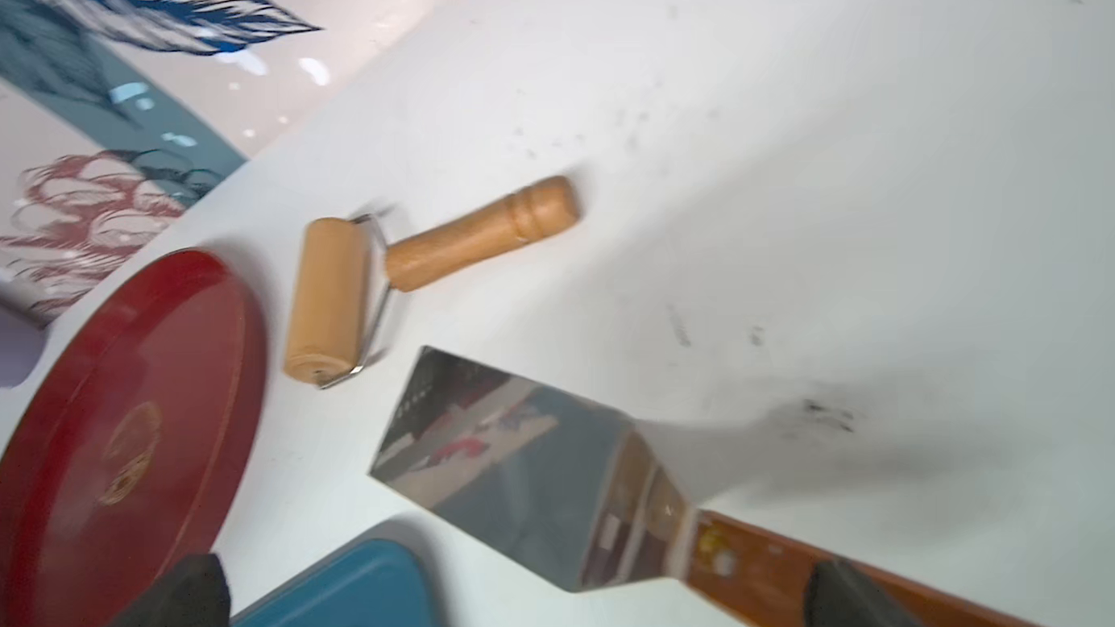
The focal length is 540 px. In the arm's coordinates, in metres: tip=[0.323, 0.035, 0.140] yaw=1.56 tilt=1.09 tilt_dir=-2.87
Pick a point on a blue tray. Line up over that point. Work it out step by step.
Blue tray: at (351, 616)
Spot straight below the gripper: (710, 615)
Error right in the image ≈ -0.168 m
Error up in the image ≈ -0.001 m
Image right, in the arm's axes = (cos(yaw), sin(yaw)) = (cos(1.56), sin(1.56)) = (0.011, 1.000)
Image up, in the arm's axes = (-sin(yaw), cos(yaw)) = (-1.000, 0.011)
Move = error right × image right + error up × image up = -0.168 × (0.011, 1.000) + (-0.001) × (-1.000, 0.011) = (-0.001, -0.168) m
Goal = tip + move = (0.323, 0.035) + (-0.001, -0.168) = (0.322, -0.133) m
Distance to move = √((-0.001)² + (-0.168)²) = 0.168 m
Lined up before the move (within 0.02 m)? 0.168 ≥ 0.02, so no
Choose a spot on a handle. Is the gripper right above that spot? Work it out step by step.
Handle: at (533, 213)
Spot straight below the gripper: (710, 615)
Error right in the image ≈ -0.058 m
Error up in the image ≈ 0.167 m
Image right, in the arm's axes = (cos(yaw), sin(yaw)) = (cos(1.56), sin(1.56)) = (0.011, 1.000)
Image up, in the arm's axes = (-sin(yaw), cos(yaw)) = (-1.000, 0.011)
Move = error right × image right + error up × image up = -0.058 × (0.011, 1.000) + 0.167 × (-1.000, 0.011) = (-0.168, -0.056) m
Goal = tip + move = (0.323, 0.035) + (-0.168, -0.056) = (0.155, -0.021) m
Distance to move = √((-0.168)² + (-0.056)²) = 0.177 m
Lined up (within 0.02 m)? 0.177 ≥ 0.02, so no
